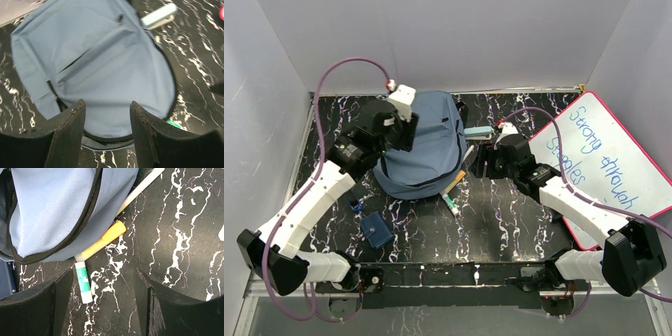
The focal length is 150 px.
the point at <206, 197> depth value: 23.5 centimeters
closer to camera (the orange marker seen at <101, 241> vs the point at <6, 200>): The orange marker seen at <101, 241>
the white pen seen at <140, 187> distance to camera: 26.9 centimeters
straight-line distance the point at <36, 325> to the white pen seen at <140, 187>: 26.2 centimeters
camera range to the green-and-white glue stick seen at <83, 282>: 29.4 centimeters
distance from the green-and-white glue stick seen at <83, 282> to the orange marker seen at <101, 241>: 8.7 centimeters
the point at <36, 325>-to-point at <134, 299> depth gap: 19.9 centimeters
